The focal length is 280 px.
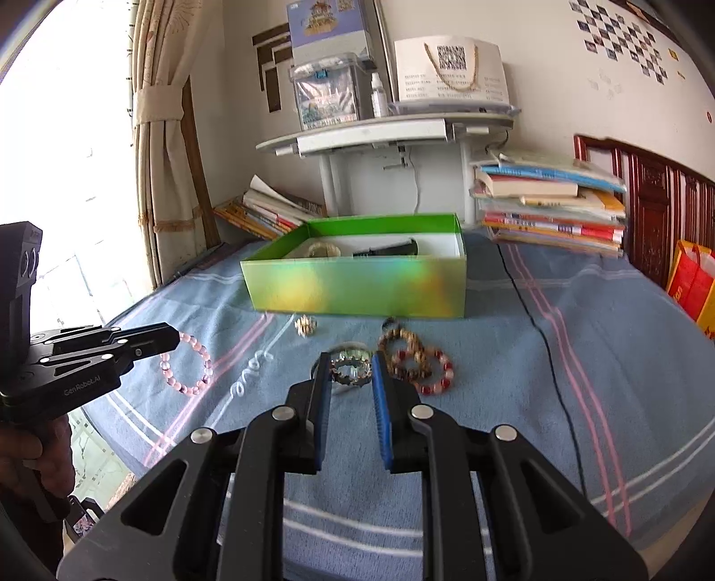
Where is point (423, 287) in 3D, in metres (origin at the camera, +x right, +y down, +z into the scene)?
(0.073, -0.004, 0.280)

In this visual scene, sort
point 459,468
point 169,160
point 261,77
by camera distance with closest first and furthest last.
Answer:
point 459,468 < point 169,160 < point 261,77

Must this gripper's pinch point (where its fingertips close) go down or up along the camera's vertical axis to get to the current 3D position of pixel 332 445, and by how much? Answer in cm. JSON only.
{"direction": "down", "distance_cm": 7.5}

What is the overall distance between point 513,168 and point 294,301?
0.41 meters

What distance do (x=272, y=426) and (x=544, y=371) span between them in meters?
0.23

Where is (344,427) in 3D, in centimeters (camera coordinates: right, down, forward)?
(-0.7, 10.3, 18.9)

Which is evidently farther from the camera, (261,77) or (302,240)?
(261,77)

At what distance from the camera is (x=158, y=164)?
443 mm

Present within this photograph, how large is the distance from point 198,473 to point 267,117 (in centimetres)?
85.6

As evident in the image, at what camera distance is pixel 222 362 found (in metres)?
0.27

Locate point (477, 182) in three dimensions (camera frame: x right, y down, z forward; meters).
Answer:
(0.261, -0.228, 0.508)

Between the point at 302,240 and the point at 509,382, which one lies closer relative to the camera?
the point at 509,382

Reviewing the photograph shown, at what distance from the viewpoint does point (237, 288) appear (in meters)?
0.43

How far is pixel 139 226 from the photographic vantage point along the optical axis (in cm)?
46.7

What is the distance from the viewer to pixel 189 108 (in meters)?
0.50

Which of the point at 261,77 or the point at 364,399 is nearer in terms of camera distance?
the point at 364,399

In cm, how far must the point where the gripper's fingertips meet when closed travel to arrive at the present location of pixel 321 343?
16.6

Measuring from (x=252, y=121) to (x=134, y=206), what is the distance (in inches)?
17.19

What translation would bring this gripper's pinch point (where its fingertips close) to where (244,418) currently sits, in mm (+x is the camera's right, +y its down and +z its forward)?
(-94, 73, 74)

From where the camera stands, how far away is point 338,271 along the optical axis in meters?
0.30

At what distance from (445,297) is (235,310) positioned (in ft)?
0.94

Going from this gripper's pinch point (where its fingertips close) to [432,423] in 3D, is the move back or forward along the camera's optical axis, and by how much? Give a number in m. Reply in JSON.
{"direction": "back", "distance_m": 0.060}

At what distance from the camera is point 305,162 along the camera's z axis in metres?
0.71

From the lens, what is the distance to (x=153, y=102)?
1.205 feet

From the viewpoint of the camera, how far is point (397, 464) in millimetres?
61

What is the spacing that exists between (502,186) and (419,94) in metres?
0.27

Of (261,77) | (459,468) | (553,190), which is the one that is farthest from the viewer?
(261,77)
